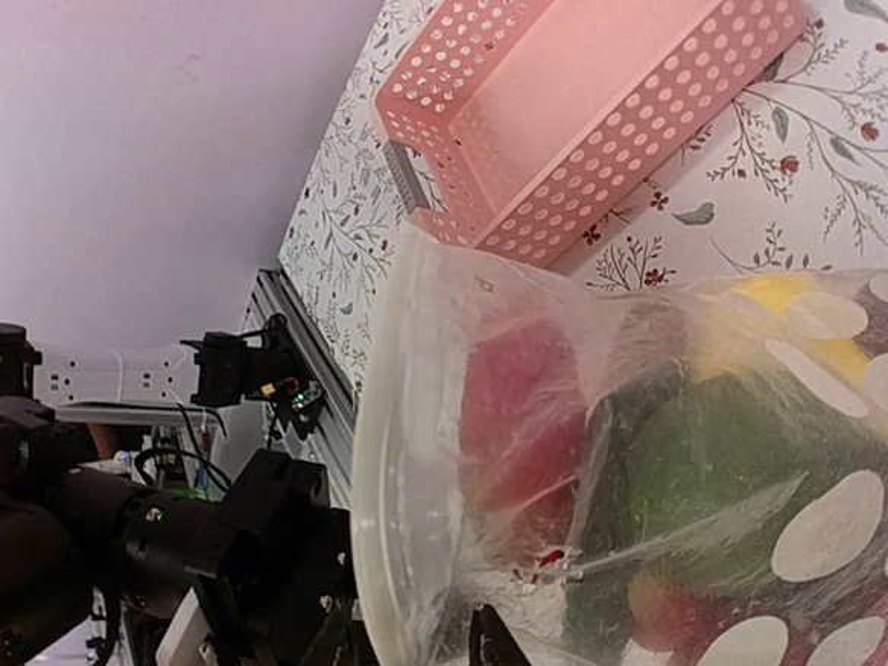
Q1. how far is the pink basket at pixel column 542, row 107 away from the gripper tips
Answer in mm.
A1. 385

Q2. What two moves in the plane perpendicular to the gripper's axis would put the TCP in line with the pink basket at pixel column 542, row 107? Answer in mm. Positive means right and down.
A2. [109, -113]

